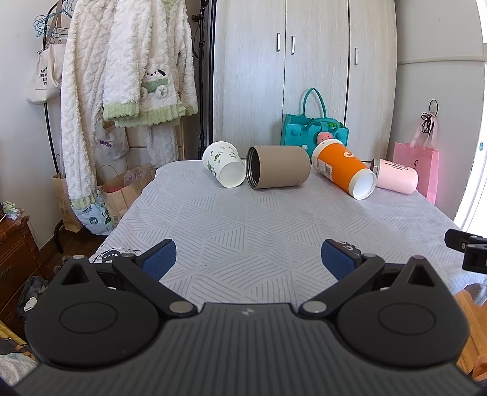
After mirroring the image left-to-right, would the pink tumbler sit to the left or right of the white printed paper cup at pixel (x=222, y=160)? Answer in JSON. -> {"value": "left"}
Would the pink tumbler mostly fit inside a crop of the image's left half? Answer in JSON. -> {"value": "no"}
